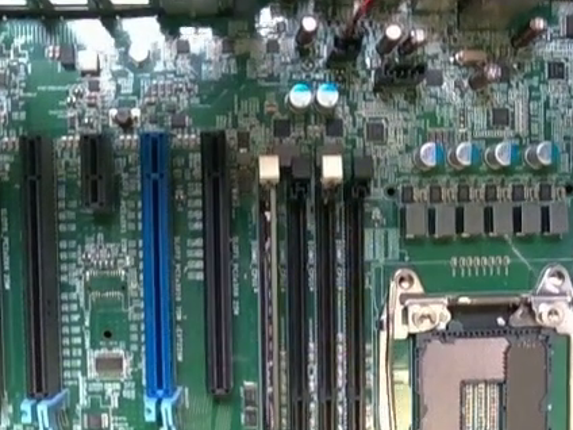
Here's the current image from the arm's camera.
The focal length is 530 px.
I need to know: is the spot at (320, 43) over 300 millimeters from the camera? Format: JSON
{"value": false}
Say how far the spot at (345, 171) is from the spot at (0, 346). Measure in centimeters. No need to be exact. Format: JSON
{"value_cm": 14}
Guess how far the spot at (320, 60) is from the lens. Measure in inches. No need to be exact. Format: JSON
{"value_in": 8}
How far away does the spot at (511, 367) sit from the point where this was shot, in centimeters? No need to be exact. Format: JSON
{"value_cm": 20}
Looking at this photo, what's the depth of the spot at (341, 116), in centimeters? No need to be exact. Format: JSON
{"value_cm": 20}
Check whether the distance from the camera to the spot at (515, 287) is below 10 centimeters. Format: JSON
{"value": false}
